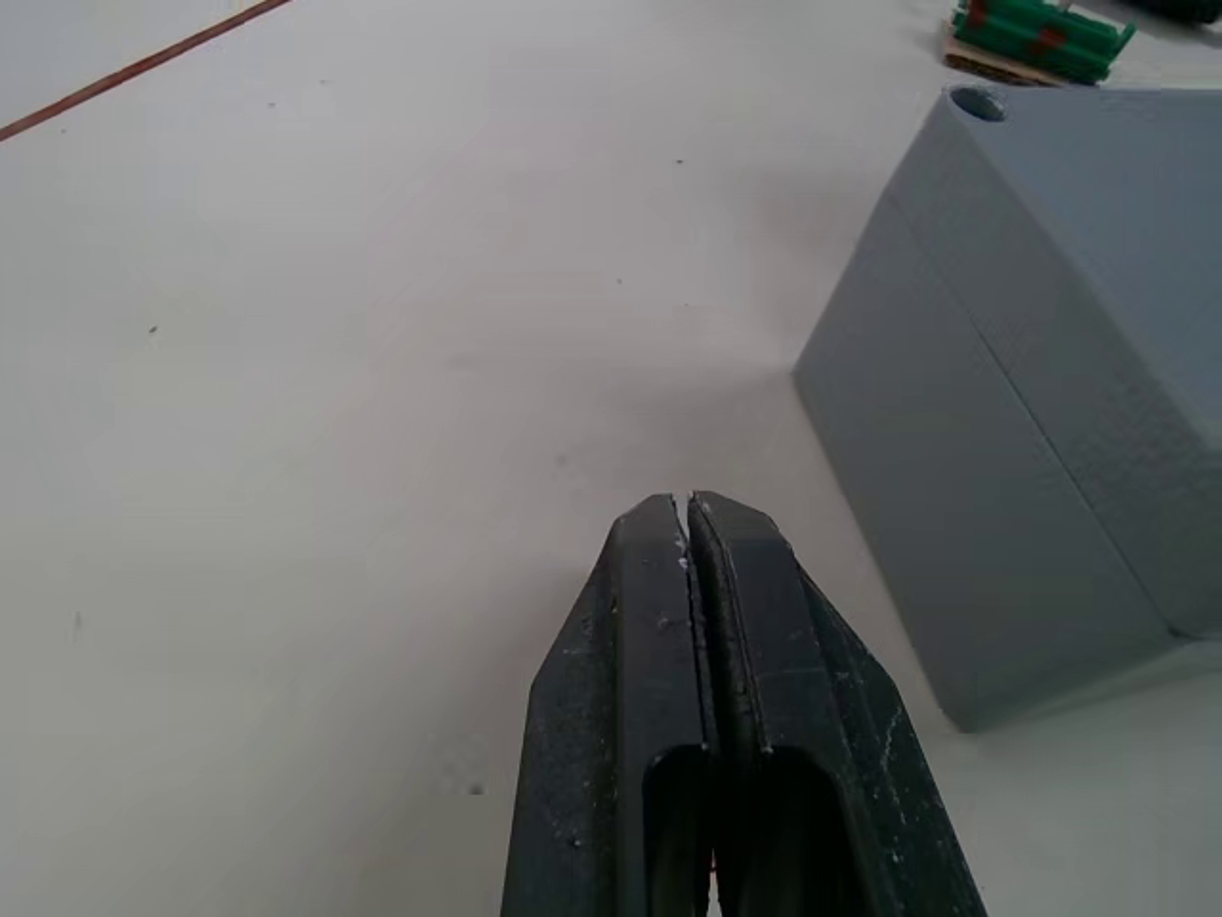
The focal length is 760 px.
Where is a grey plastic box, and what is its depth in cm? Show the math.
Position in the image: (1007, 371)
Opposite edges: (1009, 90), (1009, 713)
Apparent size = 713 - 90 = 623 px
True size: about 8.4 cm
Distance = focal length * true size / apparent size = 760 * 8.4 / 623 = 10.2 cm
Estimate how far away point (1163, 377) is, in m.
0.075
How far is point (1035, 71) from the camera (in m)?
0.226
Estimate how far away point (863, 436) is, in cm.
12.0
